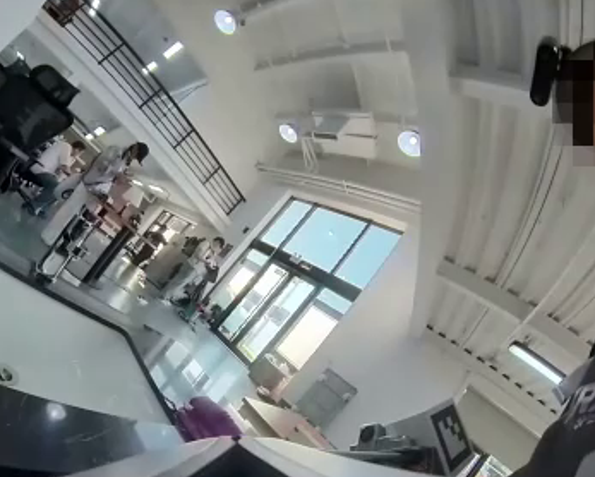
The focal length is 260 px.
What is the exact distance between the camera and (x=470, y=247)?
238.0cm

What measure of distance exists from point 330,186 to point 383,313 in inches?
118.24

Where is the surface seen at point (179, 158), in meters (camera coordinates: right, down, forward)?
(-2.505, -1.875, 5.433)

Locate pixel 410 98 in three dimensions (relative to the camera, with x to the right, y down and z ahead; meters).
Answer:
(1.871, -2.300, 4.203)

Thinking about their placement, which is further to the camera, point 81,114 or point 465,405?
point 81,114

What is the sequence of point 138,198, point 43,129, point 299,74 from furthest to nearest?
point 299,74, point 138,198, point 43,129

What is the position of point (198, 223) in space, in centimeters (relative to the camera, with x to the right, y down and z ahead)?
(-238.6, -42.7, 610.6)

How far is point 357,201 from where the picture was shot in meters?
5.67

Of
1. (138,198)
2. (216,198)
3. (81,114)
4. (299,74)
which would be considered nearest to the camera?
(138,198)

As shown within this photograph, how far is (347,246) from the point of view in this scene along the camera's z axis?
5388 millimetres

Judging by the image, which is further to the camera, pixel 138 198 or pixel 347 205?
pixel 347 205

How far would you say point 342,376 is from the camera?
357.4cm

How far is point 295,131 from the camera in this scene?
230.63 inches

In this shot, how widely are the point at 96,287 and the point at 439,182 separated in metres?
3.43

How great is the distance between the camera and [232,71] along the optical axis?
5.30 metres

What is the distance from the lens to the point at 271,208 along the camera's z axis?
637.7cm

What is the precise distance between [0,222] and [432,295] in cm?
458.9

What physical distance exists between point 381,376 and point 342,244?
9.014 feet

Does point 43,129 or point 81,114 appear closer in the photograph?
point 43,129

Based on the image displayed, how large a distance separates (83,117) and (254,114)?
3.70 m

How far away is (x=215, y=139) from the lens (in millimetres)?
5895

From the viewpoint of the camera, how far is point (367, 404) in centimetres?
322.0

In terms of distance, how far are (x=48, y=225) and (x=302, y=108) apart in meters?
5.41
